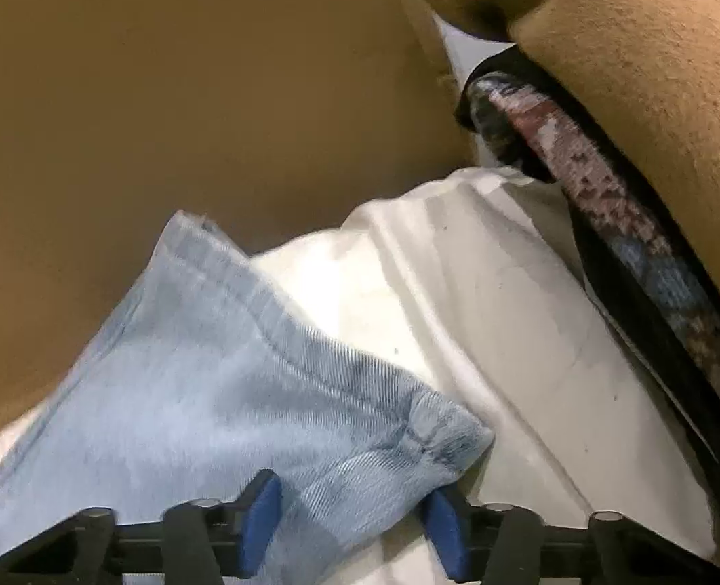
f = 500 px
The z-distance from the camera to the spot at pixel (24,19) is 0.14 meters.
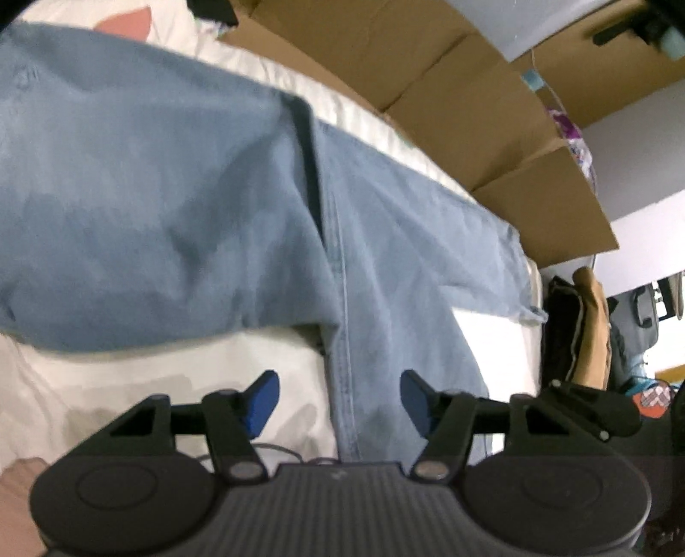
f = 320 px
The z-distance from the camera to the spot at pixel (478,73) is 0.33 meters.
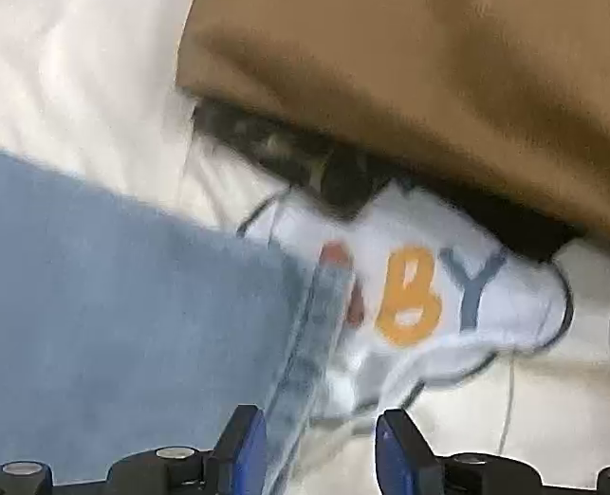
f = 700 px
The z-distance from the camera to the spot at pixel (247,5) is 0.30 meters.
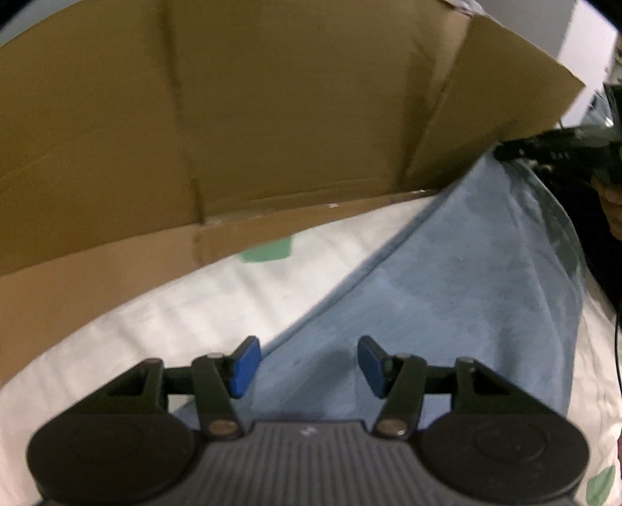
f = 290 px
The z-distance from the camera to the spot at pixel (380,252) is 0.21 meters.
